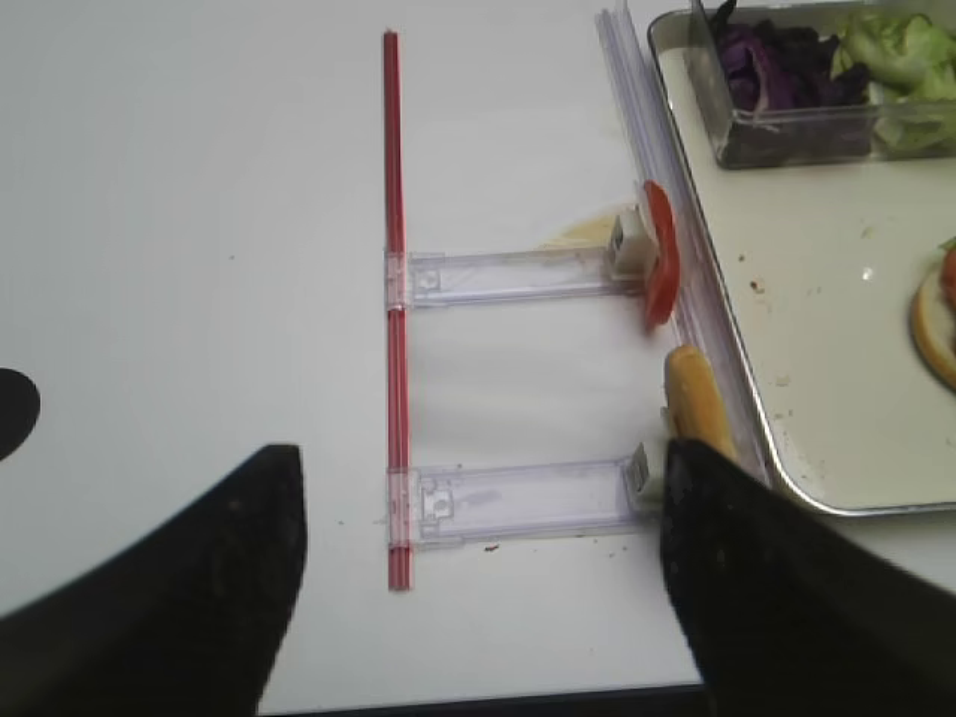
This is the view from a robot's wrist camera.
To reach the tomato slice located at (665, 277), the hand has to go right.
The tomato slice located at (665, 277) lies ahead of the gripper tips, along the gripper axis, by 261 mm.
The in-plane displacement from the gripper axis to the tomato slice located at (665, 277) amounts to 98 mm to the right and 46 mm down.
